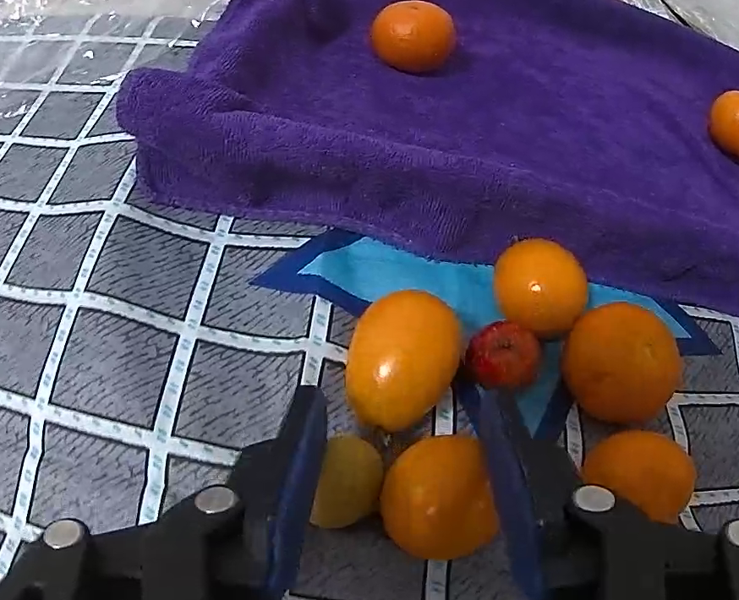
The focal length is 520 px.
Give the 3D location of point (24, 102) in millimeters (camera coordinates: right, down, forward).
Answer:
(-181, -98, 212)

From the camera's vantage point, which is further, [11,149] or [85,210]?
[11,149]

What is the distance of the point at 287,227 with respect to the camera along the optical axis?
18.4cm

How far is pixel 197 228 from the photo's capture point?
18.3cm

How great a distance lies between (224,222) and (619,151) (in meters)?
0.19

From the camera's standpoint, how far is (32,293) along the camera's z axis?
0.516 feet

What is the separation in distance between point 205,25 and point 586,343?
0.25 meters

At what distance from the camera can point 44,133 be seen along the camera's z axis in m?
0.20

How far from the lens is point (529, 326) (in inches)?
6.23

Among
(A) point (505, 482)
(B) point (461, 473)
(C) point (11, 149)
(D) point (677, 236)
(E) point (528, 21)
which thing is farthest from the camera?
(E) point (528, 21)

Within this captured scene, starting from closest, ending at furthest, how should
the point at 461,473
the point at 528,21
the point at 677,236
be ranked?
1. the point at 461,473
2. the point at 677,236
3. the point at 528,21

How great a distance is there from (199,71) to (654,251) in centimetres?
18.4

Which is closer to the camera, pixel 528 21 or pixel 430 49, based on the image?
pixel 430 49

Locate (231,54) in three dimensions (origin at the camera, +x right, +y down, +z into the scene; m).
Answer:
(-0.055, -0.094, 0.182)

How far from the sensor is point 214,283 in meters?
0.17

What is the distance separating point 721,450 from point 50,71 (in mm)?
356

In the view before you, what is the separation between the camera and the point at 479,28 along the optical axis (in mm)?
276

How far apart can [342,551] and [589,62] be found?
0.959 feet

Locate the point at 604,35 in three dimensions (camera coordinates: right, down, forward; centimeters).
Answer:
(15.0, -17.0, 27.9)

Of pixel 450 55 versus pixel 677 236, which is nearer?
pixel 677 236

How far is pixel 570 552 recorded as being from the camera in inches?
2.75

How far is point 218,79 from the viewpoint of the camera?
172 mm

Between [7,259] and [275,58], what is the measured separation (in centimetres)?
13.8
